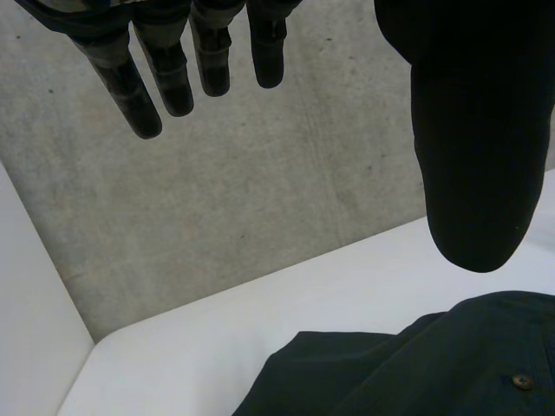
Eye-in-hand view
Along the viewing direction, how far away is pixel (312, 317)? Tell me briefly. Roughly 54.1 centimeters from the viewpoint.
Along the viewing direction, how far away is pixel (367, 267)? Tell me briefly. Roughly 64.2 centimeters from the viewpoint.
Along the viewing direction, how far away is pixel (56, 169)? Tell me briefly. Roughly 62.2 centimeters from the viewpoint.
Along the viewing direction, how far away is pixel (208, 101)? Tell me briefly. Roughly 64.9 centimeters from the viewpoint.
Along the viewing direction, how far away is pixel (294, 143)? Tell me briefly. Roughly 69.9 centimeters from the viewpoint.
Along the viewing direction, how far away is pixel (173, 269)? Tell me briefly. Roughly 70.8 centimeters from the viewpoint.
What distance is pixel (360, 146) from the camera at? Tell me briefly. Roughly 72.8 centimeters.
